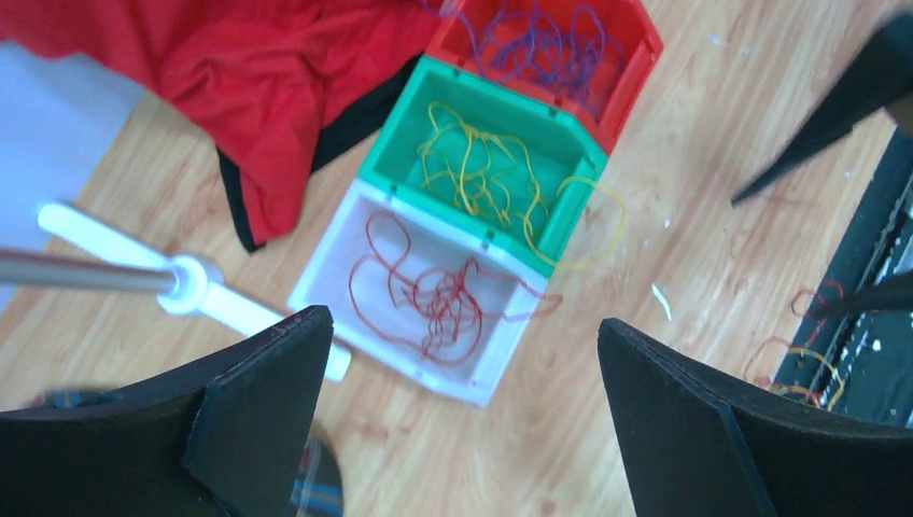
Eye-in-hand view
Query: Estimate the camera's range to the white bin.
Result: 381 mm
Query: Estimate the physical length of the white bin from the picture.
Result: 184 mm
Query: the white bin, width
Result: 119 mm
